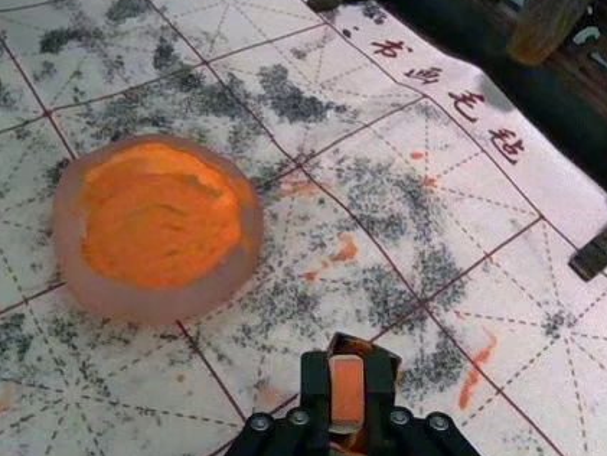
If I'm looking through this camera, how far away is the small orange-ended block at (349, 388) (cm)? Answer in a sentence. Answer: The distance from the camera to the small orange-ended block at (349, 388) is 15.3 cm.
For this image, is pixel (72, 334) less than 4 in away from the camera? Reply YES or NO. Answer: NO
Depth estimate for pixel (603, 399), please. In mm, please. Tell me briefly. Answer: Measured from the camera, pixel (603, 399) is 254 mm away.
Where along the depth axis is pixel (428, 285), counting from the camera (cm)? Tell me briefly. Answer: Pixel (428, 285) lies at roughly 27.6 cm from the camera.
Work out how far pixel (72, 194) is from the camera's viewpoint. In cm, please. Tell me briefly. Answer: The distance between the lens and pixel (72, 194) is 26.5 cm.
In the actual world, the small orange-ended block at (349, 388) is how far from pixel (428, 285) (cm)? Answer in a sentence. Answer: In the real scene, the small orange-ended block at (349, 388) and pixel (428, 285) are separated by 13.4 cm, point to point.
